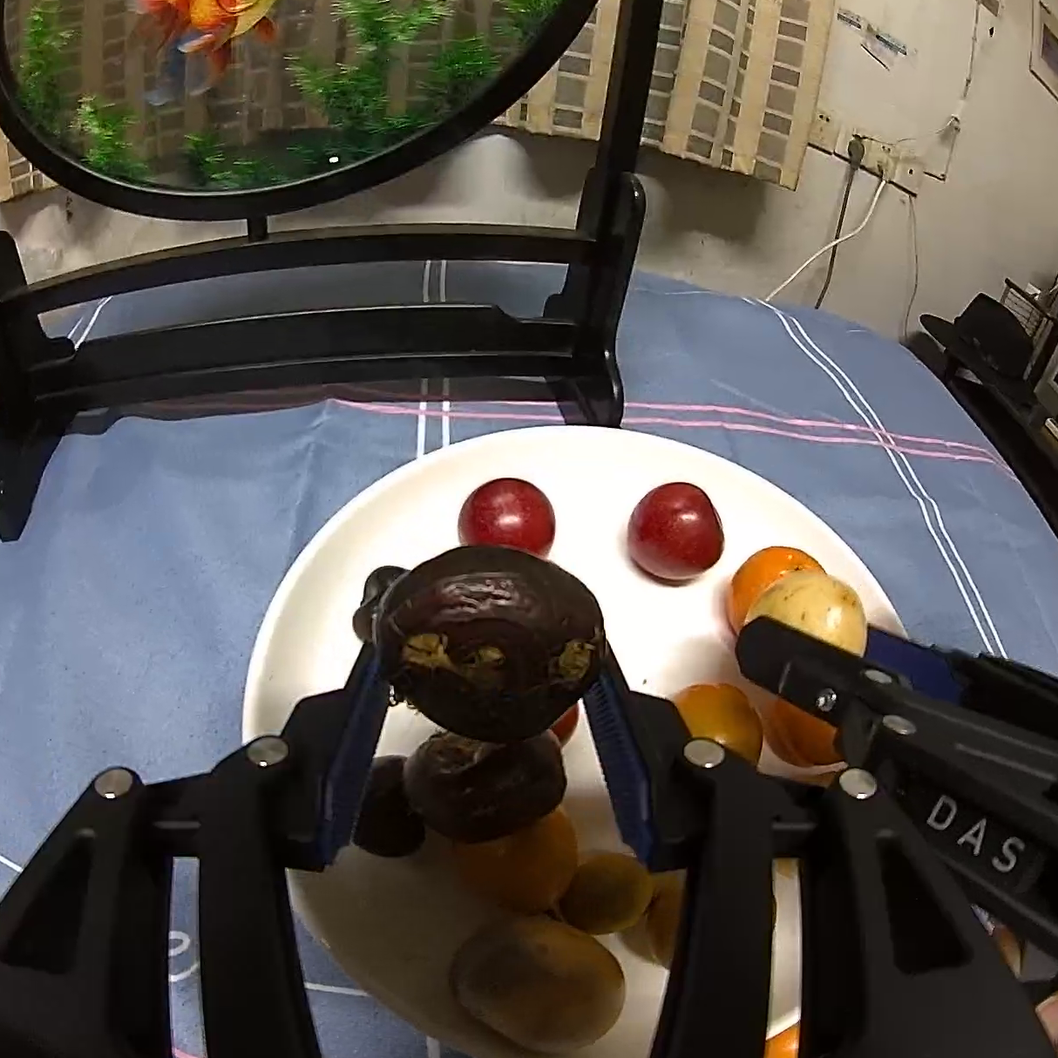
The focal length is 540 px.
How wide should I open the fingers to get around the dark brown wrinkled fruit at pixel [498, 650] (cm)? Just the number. 4.4
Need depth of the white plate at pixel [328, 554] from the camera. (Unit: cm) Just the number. 18.9
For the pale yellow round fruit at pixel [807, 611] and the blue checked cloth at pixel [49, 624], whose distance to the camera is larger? blue checked cloth
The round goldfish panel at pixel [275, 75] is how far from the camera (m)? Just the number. 0.158
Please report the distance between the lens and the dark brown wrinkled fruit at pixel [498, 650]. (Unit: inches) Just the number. 3.7
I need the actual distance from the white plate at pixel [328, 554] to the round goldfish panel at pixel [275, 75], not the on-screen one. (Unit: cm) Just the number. 20.7
